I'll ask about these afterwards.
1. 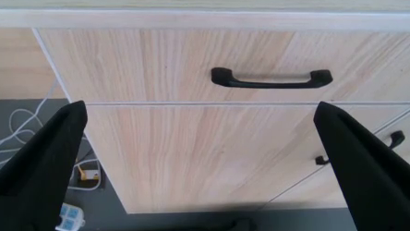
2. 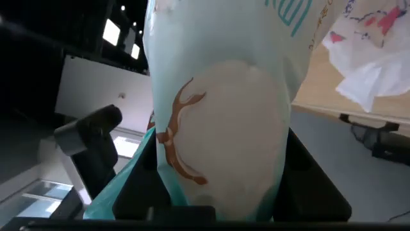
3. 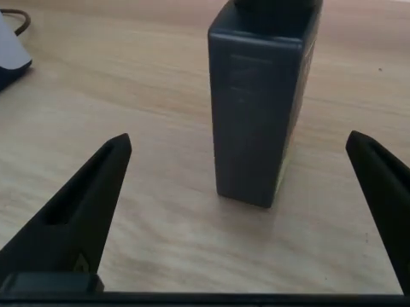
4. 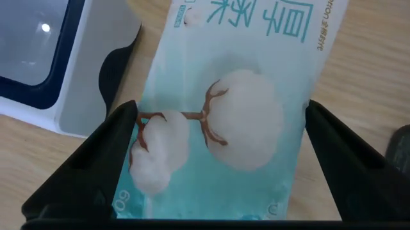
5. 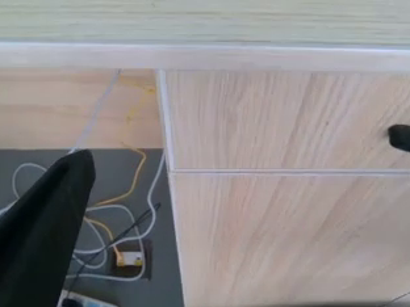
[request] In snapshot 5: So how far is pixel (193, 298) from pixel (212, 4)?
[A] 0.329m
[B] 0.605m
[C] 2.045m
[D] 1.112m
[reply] [B]
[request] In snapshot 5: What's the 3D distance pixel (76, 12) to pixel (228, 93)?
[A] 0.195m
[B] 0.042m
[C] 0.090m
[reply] [C]
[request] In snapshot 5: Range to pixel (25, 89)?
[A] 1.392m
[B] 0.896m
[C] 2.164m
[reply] [B]
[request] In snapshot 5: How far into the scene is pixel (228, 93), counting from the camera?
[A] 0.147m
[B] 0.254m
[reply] [B]
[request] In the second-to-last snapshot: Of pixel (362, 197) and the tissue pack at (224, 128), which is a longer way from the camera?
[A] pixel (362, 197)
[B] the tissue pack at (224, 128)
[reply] [B]
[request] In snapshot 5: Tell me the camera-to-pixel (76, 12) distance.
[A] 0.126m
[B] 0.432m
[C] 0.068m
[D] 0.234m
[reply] [D]
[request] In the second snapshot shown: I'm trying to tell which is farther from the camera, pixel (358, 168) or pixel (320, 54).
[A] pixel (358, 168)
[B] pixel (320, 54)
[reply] [A]
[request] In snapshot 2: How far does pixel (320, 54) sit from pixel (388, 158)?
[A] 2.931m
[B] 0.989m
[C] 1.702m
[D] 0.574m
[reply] [B]
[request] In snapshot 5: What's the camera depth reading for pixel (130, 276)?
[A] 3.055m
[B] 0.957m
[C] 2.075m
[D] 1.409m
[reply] [B]
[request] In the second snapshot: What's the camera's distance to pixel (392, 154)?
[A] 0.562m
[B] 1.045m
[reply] [B]
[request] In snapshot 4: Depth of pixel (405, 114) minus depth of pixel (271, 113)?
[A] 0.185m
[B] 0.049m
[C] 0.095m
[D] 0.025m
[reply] [B]
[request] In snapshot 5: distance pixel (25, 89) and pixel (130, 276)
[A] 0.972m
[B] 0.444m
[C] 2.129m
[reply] [B]
